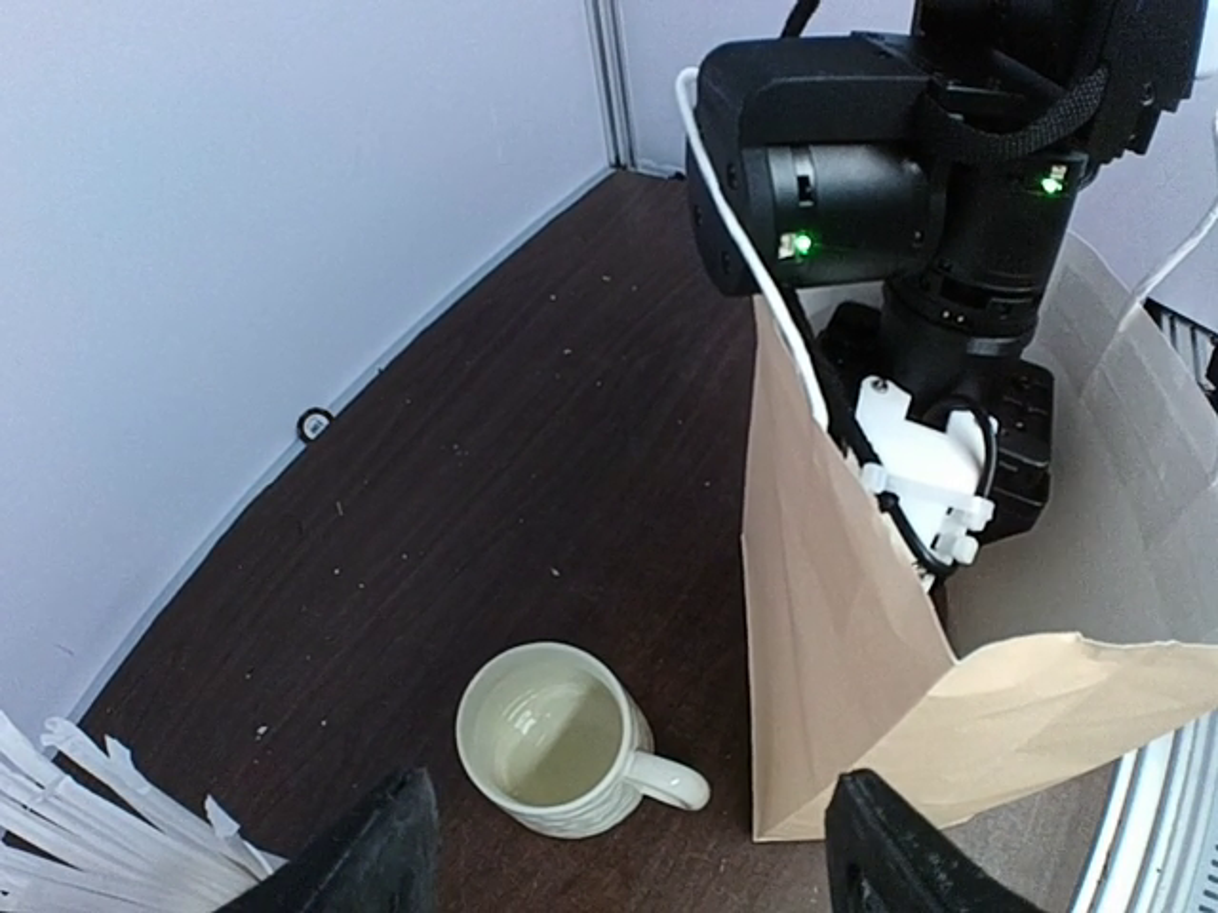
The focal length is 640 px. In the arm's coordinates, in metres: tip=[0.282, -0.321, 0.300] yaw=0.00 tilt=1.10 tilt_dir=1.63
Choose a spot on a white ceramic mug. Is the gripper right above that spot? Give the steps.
White ceramic mug: pixel (552, 733)
Where the gripper would land: (689, 876)
Offset right in the image ≈ -0.081 m
Offset up in the image ≈ 0.088 m
Image right, in the arm's axes = (cos(yaw), sin(yaw)) = (cos(0.00), sin(0.00)) = (1.000, 0.000)
Image up, in the arm's axes = (-sin(yaw), cos(yaw)) = (0.000, 1.000)
Move = offset right · image right + offset up · image up = -0.081 · (1.000, 0.000) + 0.088 · (0.000, 1.000) = (-0.081, 0.088) m
Target = tip + move = (0.282, -0.321) + (-0.081, 0.088) = (0.201, -0.233) m
Length of the move = √((-0.081)² + 0.088²) = 0.120 m
Lined up (within 0.02 m)? 0.120 ≥ 0.02, so no
